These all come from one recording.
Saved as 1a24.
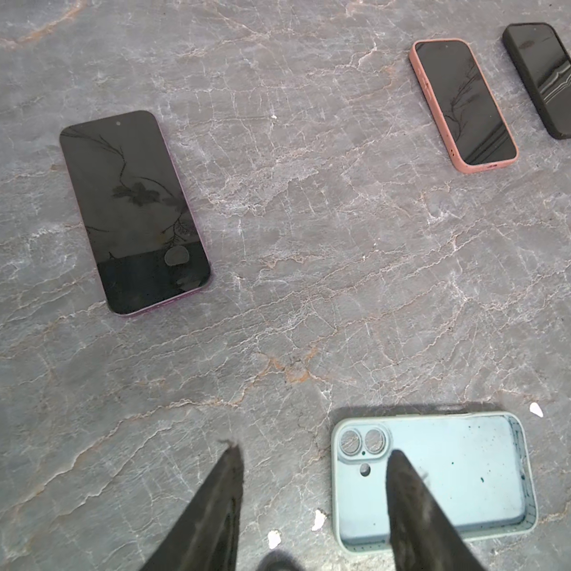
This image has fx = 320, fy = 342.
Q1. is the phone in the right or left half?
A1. left

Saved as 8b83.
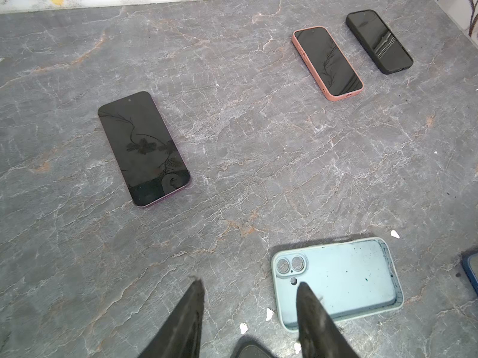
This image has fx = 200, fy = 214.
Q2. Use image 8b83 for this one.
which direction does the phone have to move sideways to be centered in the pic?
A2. right

